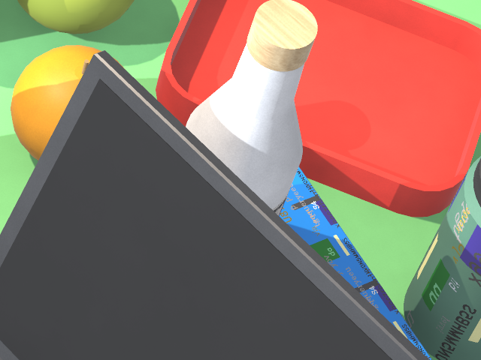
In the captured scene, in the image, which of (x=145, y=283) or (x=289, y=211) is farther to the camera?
(x=289, y=211)

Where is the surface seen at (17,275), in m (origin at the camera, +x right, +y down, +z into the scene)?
(-0.113, 0.049, 1.061)

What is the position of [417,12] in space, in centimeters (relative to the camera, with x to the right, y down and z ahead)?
(10.8, -10.2, 127.3)

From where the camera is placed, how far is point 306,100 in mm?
1240

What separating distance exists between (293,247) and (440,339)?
21.4 centimetres

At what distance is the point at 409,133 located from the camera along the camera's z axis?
4.076ft

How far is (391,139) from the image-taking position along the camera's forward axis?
4.057 ft

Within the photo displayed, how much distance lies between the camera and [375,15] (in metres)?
1.287

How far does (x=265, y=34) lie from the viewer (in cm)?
96.1

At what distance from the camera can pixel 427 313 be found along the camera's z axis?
1134 millimetres

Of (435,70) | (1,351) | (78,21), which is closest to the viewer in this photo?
(1,351)

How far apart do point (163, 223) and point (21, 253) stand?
3.89 inches

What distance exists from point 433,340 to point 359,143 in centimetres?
14.5

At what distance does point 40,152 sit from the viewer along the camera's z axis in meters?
1.145

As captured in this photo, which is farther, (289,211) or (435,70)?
(435,70)

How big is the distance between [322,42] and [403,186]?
12.6cm

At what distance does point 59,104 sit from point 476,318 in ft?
0.824

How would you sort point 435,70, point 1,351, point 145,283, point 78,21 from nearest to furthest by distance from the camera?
1. point 145,283
2. point 1,351
3. point 78,21
4. point 435,70

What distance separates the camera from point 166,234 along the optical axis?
39.06 inches

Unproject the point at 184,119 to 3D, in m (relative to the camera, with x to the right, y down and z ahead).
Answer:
(-0.032, -0.035, 1.207)

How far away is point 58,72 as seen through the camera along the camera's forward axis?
3.727ft

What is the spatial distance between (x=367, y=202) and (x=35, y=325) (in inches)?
9.39

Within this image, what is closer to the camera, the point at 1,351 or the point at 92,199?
the point at 92,199
